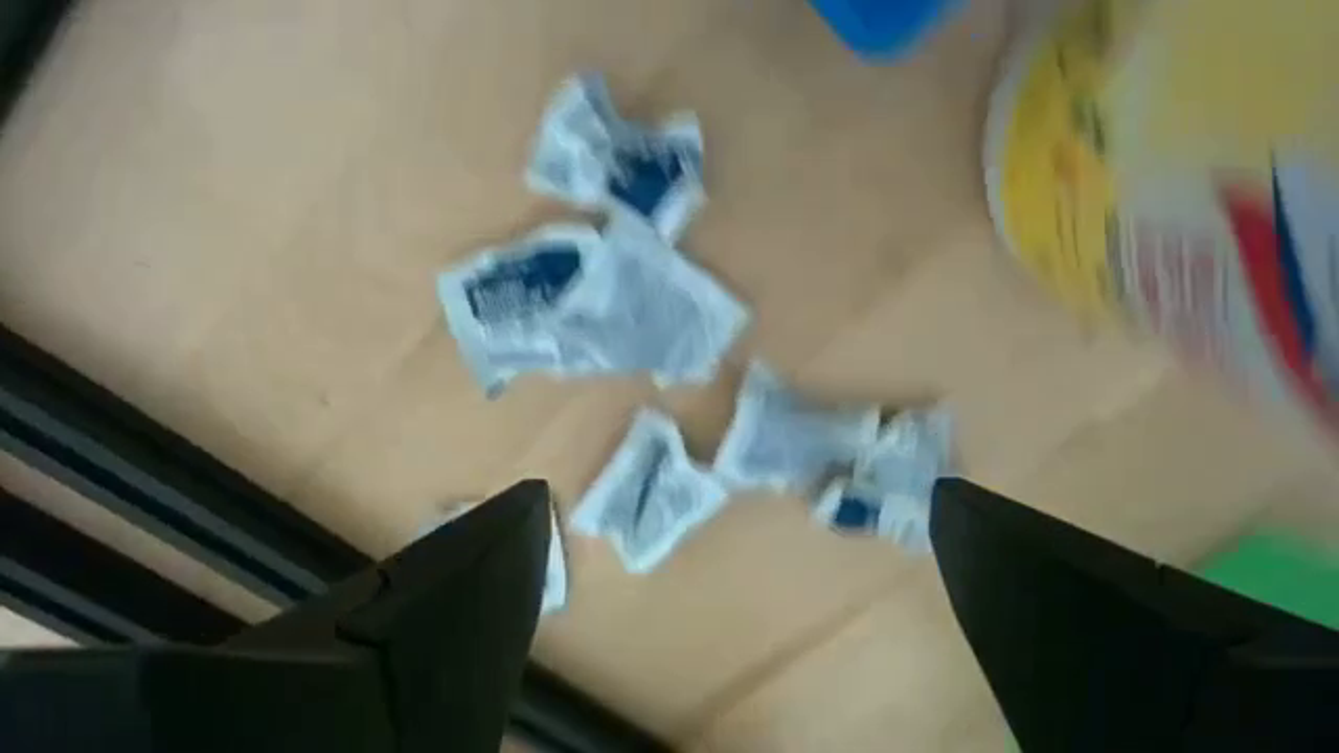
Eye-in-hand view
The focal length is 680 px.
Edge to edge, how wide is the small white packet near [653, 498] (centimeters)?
3.6 centimeters.
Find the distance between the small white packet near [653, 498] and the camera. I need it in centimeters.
22.3 centimeters.
